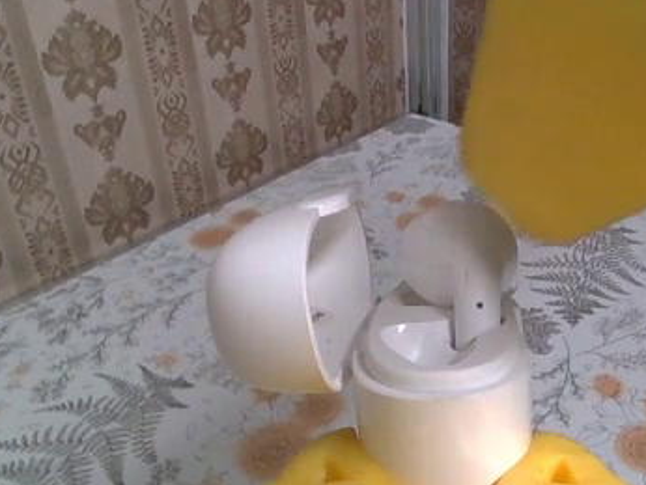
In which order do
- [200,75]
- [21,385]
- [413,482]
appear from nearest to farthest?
[413,482], [21,385], [200,75]

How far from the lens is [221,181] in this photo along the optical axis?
0.762 meters

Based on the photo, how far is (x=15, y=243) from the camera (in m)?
0.629

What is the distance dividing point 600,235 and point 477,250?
0.570 metres

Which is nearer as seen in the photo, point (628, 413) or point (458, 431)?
point (458, 431)

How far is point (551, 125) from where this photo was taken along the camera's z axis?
2.61 inches

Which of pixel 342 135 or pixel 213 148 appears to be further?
pixel 342 135

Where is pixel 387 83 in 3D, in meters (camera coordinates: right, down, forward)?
(0.081, -0.199, 0.900)

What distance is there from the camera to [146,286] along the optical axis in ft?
1.996

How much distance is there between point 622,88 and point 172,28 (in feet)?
2.140

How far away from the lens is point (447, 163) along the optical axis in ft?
2.496

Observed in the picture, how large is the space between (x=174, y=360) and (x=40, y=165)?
0.215 m

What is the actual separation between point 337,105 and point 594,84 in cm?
80.1

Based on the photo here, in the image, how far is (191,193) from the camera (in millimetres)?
739

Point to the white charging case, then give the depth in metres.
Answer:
(435,413), 0.075 metres

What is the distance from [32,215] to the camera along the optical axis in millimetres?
632

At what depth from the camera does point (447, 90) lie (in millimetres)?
921

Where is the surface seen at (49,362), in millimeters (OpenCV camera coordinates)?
(-186, 82, 534)
